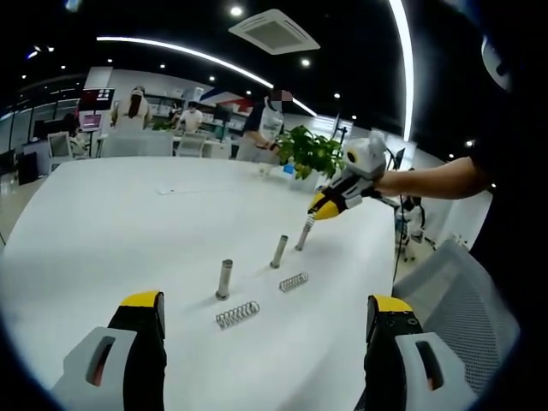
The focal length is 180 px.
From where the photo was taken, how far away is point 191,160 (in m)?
0.98

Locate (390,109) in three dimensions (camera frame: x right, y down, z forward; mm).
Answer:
(2740, -2353, 2913)

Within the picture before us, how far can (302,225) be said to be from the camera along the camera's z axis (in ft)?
1.62

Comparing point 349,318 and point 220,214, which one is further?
point 220,214

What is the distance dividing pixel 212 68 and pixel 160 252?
5471mm

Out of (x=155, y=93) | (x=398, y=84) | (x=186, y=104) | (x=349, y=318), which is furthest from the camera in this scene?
(x=186, y=104)

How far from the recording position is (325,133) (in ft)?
15.40

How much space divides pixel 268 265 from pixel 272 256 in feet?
0.10

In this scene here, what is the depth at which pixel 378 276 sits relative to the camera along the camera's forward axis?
1.087ft

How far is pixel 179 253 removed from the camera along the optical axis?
0.833ft

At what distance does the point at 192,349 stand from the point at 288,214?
1.520ft

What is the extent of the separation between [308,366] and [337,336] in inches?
2.50

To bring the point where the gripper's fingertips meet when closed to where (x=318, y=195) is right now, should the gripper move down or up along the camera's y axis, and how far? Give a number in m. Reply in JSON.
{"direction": "up", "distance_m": 0.093}

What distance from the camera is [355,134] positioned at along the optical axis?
13.694ft

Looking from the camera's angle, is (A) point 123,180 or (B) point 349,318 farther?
(A) point 123,180

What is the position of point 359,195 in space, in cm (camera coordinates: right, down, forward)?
(15.9, -3.1, 29.4)

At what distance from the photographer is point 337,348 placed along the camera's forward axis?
0.16 m

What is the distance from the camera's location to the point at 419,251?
286.2 centimetres

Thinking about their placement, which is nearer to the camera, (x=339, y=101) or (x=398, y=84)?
(x=398, y=84)

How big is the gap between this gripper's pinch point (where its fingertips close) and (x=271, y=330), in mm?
96

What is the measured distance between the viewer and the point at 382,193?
12.20 inches

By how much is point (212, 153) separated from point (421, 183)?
3116 mm

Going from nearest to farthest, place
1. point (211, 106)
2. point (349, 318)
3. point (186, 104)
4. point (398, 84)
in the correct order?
point (349, 318)
point (398, 84)
point (186, 104)
point (211, 106)

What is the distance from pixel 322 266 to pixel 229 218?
23.2 centimetres

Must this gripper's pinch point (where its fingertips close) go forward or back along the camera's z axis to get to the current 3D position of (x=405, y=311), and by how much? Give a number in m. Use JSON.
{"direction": "back", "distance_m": 0.048}

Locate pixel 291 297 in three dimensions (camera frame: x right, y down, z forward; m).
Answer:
(0.030, 0.119, 0.235)

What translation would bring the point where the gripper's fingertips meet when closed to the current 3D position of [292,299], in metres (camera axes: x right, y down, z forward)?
(0.028, 0.062, 0.116)
